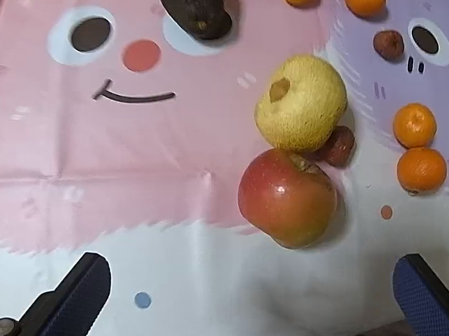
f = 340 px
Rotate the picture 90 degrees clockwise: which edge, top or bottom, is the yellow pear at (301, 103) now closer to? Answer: bottom
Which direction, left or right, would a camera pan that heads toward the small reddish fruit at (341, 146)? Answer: right
